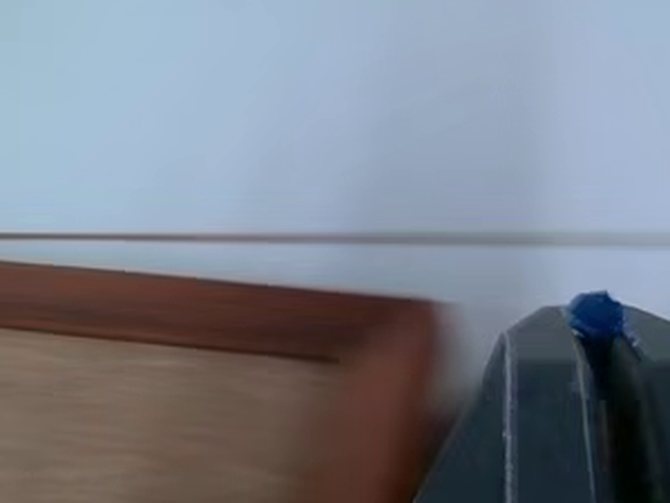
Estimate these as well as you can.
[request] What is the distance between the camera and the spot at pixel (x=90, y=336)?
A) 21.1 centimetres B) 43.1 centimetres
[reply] A
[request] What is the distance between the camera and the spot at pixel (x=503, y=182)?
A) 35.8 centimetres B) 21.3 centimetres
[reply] B
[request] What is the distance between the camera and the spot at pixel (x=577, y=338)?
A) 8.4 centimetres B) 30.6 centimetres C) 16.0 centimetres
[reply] A
